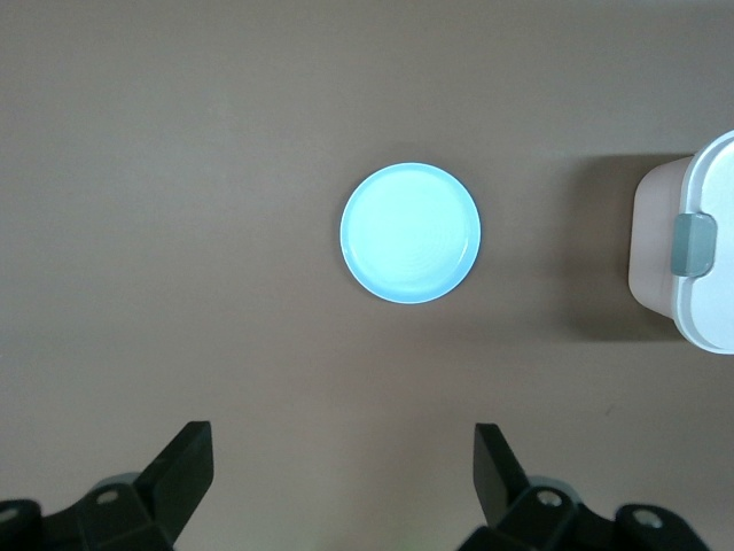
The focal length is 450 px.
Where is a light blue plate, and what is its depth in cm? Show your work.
Position in the image: (411, 230)
Endpoints: (410, 163), (410, 303)
Size in pixels = 303 − 163 = 140 px
Actual size ≈ 18.6 cm
Depth = focal length × actual size ÷ size in pixels = 450 × 18.6 ÷ 140 = 59.8 cm
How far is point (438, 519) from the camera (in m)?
0.673
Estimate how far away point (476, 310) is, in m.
0.625
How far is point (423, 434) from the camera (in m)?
0.652
